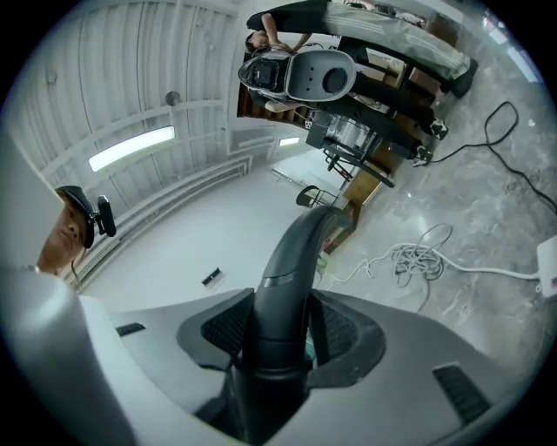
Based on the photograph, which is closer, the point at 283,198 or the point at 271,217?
the point at 271,217

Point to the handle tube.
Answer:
(291, 260)

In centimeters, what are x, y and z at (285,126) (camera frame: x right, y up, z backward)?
(16.6, 298.2, -346.3)

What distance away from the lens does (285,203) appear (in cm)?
280.3

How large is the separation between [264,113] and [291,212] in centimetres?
220.9

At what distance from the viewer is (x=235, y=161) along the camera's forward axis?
264.5 centimetres

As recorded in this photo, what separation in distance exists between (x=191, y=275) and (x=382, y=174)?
2.65 meters

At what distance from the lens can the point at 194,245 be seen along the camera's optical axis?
5.831ft

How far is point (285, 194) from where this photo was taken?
3006 millimetres

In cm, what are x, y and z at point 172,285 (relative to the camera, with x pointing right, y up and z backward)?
(-141.3, -79.3, -135.8)

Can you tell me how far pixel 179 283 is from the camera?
140.1cm

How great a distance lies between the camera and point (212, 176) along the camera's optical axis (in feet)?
7.71

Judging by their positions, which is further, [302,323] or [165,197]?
[165,197]

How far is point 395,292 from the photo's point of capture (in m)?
0.35

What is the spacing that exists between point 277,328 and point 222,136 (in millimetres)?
3048

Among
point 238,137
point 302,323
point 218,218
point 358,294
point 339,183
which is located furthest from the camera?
point 339,183

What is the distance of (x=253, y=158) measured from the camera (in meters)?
3.33

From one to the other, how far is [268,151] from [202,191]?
219.4 cm
